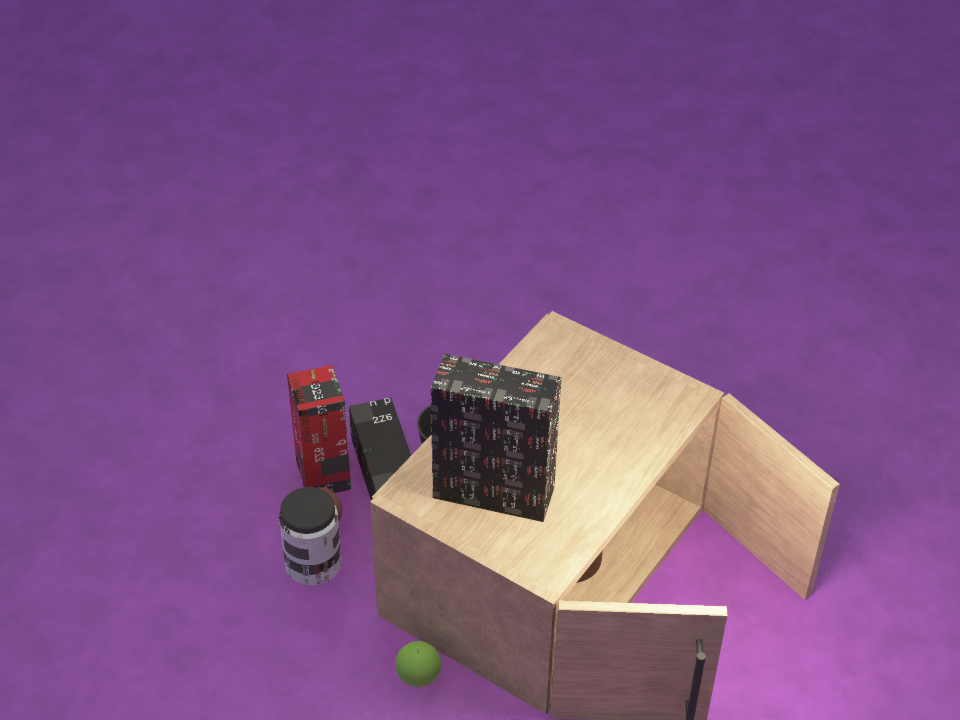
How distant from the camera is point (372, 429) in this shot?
8.149 feet

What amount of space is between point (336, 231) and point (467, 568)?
96.3 centimetres

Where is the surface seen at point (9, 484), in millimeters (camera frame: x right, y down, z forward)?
(-711, 188, 2499)

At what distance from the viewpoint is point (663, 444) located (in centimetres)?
223.3

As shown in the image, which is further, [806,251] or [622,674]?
[806,251]

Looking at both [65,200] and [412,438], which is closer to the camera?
[412,438]

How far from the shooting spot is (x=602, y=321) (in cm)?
275.6

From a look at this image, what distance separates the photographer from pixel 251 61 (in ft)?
10.69

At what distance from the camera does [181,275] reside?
282.6 centimetres

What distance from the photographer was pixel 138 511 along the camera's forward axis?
2465 mm

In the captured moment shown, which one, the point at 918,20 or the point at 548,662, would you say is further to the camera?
the point at 918,20

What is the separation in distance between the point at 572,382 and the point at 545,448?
0.29 m

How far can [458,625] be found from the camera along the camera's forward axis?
2.22 metres

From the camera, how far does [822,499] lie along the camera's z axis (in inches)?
87.06

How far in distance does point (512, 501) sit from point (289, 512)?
0.35 m

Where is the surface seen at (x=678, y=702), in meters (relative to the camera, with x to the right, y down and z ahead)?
(0.262, 0.451, 2.180)

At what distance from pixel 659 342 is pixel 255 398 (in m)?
0.67

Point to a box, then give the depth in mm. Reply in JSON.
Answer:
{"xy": [494, 436], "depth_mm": 2044}
